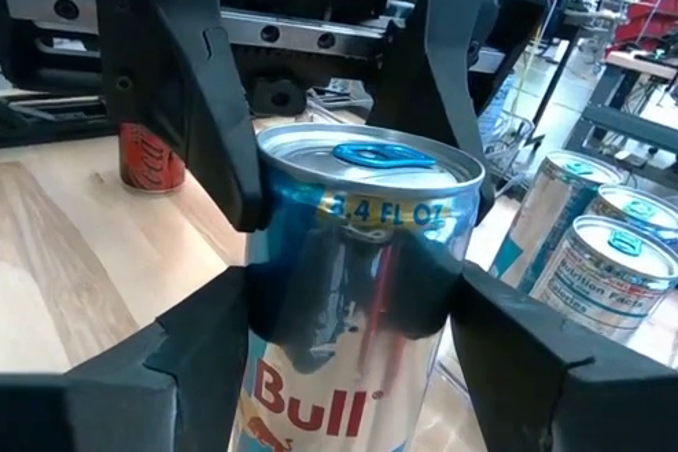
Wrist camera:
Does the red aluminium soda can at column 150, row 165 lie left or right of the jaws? left
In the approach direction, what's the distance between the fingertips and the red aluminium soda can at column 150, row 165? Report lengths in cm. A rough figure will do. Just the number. 32
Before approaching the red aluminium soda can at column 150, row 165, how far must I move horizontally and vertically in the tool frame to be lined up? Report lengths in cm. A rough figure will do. 15 to the left, then 6 down
